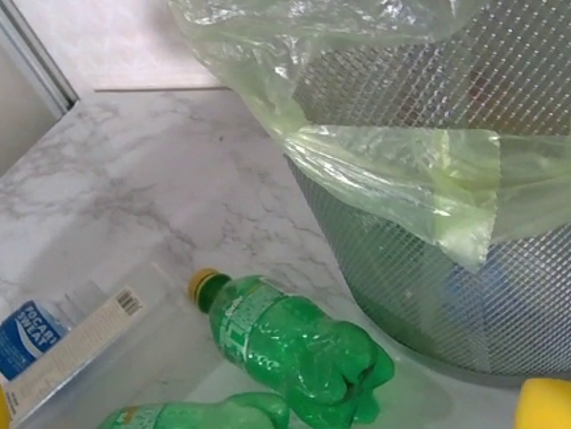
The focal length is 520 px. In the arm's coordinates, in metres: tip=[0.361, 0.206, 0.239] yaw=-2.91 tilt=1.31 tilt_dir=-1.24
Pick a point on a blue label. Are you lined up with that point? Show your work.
Blue label: at (16, 344)
Spot straight below the gripper: below the picture
Error right in the picture ≈ -0.248 m
Error up in the picture ≈ 0.171 m
Picture right, in the arm's axes = (cos(yaw), sin(yaw)) = (cos(-2.91), sin(-2.91)) = (-0.973, -0.230)
Picture up, in the arm's axes = (-sin(yaw), cos(yaw)) = (0.230, -0.973)
Move = error right × picture right + error up × picture up = -0.248 × (-0.973, -0.230) + 0.171 × (0.230, -0.973) = (0.281, -0.109) m
Target = tip + move = (0.361, 0.206) + (0.281, -0.109) = (0.642, 0.097) m
Length of the move = √(0.281² + (-0.109)²) = 0.301 m
Lined up (within 0.02 m)? 0.301 ≥ 0.02, so no
